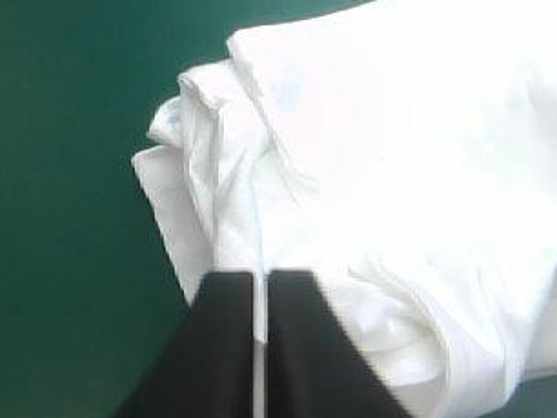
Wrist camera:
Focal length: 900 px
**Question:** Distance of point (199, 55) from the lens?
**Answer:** about 416mm

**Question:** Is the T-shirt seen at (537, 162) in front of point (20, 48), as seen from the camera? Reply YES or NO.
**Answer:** YES

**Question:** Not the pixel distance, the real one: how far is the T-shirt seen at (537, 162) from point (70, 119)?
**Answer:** about 213mm

